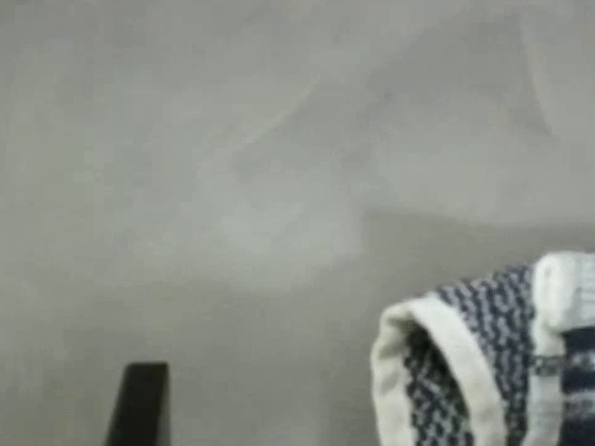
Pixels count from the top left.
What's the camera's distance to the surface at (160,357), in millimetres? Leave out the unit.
182
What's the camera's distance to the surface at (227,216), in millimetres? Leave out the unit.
192
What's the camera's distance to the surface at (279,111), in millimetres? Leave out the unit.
199
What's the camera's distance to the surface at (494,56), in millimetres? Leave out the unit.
220
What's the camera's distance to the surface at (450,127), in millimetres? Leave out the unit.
213
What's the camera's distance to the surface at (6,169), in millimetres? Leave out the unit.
178
